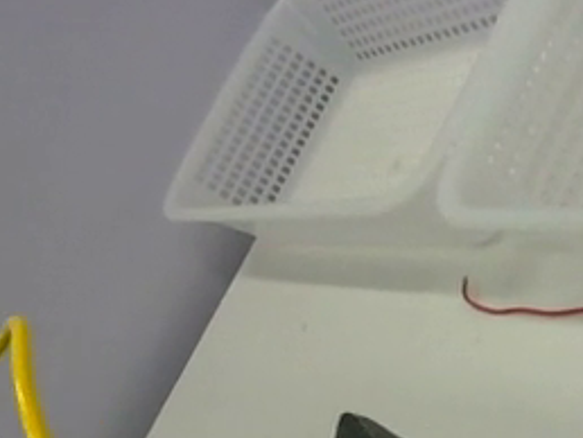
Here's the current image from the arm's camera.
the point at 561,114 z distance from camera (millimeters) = 561
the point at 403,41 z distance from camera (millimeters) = 840
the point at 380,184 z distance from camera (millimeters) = 769
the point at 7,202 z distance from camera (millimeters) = 792
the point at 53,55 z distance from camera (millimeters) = 817
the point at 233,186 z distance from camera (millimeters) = 853
